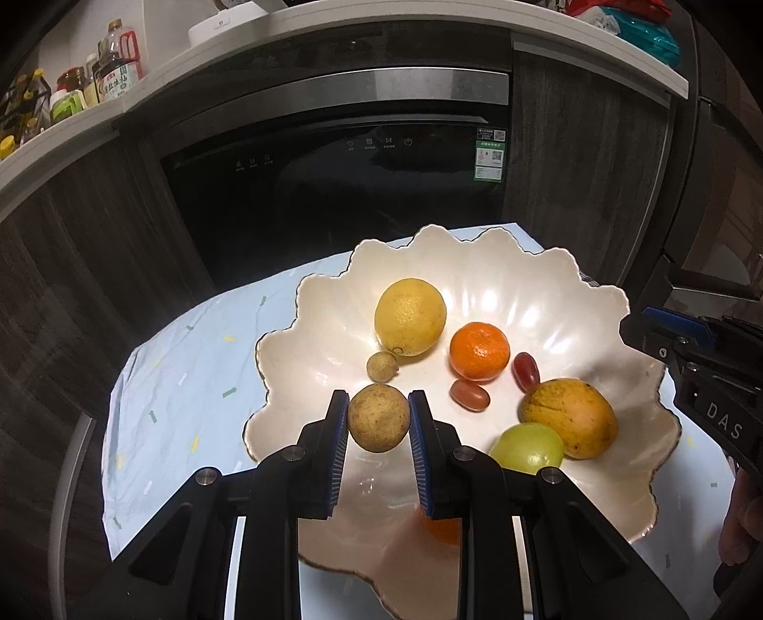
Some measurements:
> An arm moving in from the image's right side grabs the first object it reaches horizontally. Which is it, the green fruit located at (528, 446) or the small round tan-brown fruit located at (377, 414)?
the green fruit
> Which side of the green fruit located at (528, 446) would I tap, right or left as seen in the image, to move it closer to the lemon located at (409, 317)?
right
> Which statement about distance from the camera is true: the green fruit located at (528, 446) is nearer or the lemon is nearer?
the green fruit is nearer
> Which vertical line of a 3x3 composition grid lies closer to the white scalloped bowl located at (549, 315): right or left?
right
> Pushed sideways the short way to the frame's border, which border does the white scalloped bowl located at (549, 315) hit, right or left?
right
